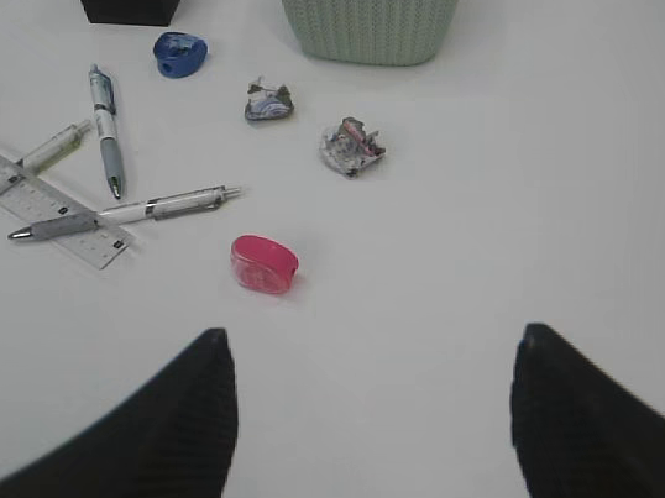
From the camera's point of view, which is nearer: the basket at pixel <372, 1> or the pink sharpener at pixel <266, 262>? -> That would be the pink sharpener.
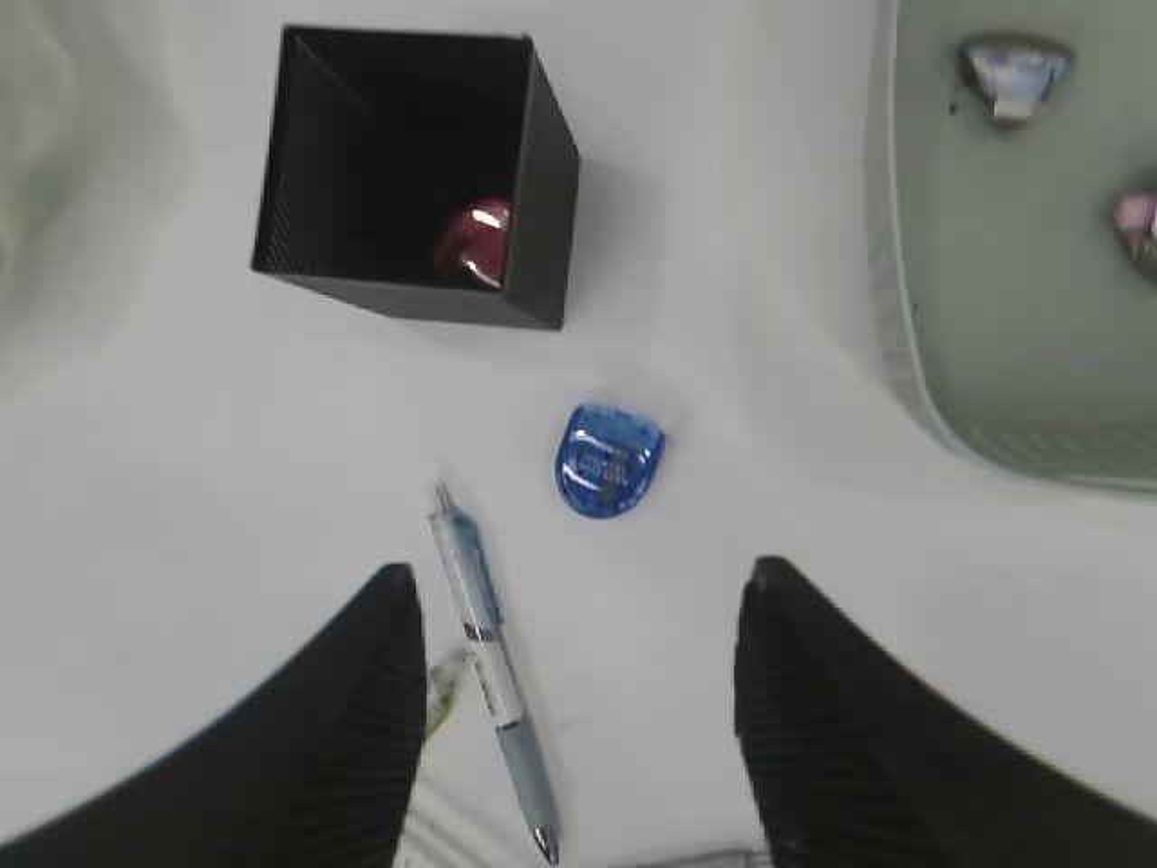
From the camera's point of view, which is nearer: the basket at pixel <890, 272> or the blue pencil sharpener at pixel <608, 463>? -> That would be the basket.
